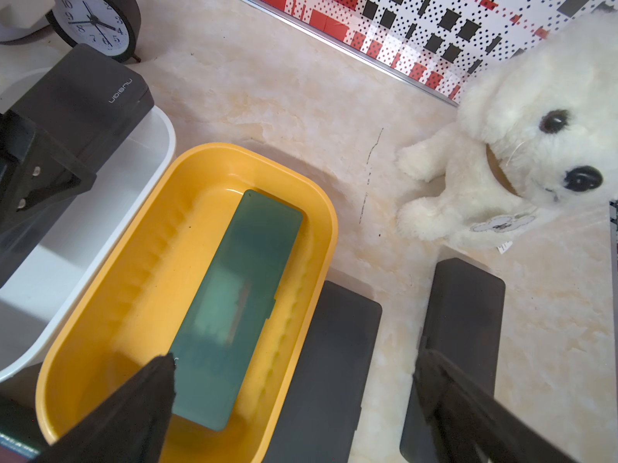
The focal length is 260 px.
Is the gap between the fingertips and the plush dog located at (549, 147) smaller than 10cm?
no
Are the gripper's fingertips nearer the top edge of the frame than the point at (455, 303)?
no
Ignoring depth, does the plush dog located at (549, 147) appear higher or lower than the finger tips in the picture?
higher
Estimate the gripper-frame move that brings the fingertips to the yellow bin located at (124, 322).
15.8cm to the left / 9.3cm down / 11.5cm forward
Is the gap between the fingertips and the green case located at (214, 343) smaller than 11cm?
no
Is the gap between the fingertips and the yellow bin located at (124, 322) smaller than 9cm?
no
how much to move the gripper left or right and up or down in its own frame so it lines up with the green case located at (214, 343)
7.1cm to the left / 10.0cm down
